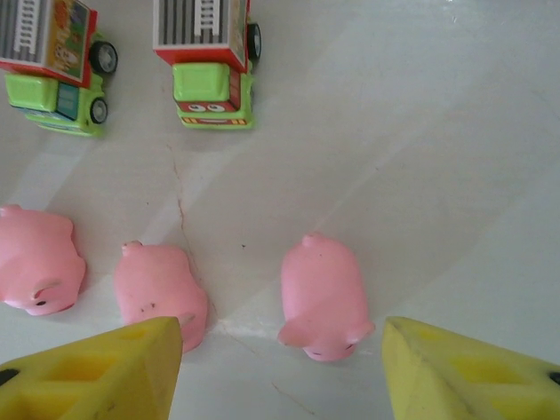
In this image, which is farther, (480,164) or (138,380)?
(480,164)

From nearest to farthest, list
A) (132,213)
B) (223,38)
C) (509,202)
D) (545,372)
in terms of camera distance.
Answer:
(545,372), (223,38), (509,202), (132,213)

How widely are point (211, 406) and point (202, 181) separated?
0.100 m

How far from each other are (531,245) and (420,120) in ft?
0.207

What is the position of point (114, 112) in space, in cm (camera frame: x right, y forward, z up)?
(-7.4, 15.3, 4.3)

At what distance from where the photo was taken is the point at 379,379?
0.468ft

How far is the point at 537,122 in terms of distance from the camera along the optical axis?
0.422ft

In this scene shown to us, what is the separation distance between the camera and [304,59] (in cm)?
14.0

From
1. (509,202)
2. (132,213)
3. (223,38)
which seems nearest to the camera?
(223,38)

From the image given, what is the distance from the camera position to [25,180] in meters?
0.162

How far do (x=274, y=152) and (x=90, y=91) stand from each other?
7.9 centimetres

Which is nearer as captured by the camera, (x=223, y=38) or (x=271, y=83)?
(x=223, y=38)

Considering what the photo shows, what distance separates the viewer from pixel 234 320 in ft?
0.494

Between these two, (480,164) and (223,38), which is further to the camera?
(480,164)

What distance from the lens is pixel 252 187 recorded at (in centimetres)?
14.6

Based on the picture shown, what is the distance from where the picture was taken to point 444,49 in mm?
132

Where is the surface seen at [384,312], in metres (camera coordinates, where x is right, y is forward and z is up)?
(0.042, 0.141, -0.041)

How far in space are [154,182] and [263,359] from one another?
90 mm

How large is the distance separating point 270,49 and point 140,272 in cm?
10.2

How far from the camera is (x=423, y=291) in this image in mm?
138

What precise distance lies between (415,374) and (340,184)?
0.081 metres

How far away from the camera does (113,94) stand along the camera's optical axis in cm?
15.3

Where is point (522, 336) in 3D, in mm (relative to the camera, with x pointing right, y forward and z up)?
(93, 134, -49)
